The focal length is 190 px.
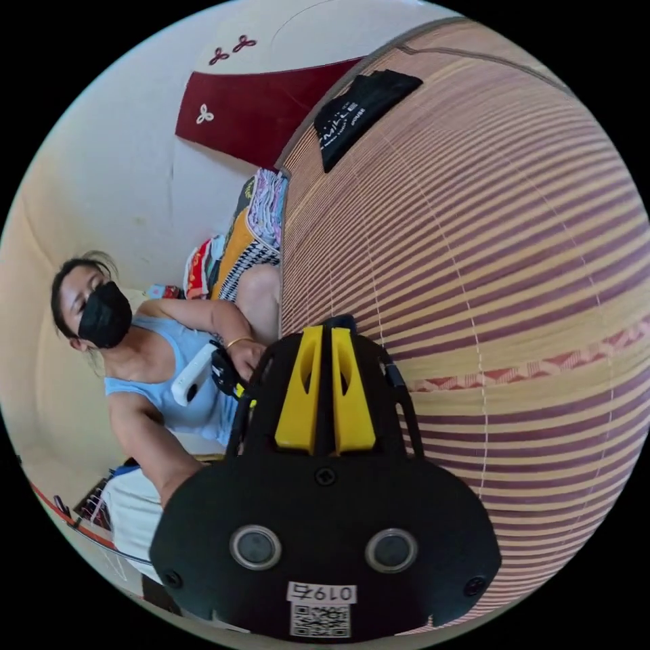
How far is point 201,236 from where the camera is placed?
1.028 metres

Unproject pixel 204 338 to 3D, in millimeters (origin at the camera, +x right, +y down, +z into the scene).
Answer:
(-453, 26, 616)

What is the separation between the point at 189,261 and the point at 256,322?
0.996m

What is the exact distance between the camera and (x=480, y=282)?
0.123 metres

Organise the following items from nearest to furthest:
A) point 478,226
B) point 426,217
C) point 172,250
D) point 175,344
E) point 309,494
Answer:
1. point 309,494
2. point 478,226
3. point 426,217
4. point 175,344
5. point 172,250

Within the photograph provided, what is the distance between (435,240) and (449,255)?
2.5 centimetres

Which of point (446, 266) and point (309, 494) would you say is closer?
point (309, 494)

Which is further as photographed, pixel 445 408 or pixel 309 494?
pixel 445 408

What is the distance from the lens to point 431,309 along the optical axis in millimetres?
159

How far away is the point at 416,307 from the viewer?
0.568 feet

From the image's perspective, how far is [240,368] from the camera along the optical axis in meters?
0.395

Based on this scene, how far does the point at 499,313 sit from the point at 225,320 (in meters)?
0.634

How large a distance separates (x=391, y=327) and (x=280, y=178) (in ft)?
2.636

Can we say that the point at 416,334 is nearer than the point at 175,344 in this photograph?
Yes

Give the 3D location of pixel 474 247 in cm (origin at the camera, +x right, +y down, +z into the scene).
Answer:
(12.8, -7.3, 12.8)

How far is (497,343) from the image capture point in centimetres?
10.8

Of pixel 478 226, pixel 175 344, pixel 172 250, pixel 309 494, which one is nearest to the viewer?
pixel 309 494

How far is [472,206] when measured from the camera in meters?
0.128

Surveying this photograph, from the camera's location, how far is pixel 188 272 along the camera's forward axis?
1064mm

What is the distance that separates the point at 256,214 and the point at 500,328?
734 millimetres

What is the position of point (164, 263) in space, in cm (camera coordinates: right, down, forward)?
(-124.0, -51.2, 106.7)

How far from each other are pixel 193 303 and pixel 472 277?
77.1cm

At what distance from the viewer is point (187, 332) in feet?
1.945
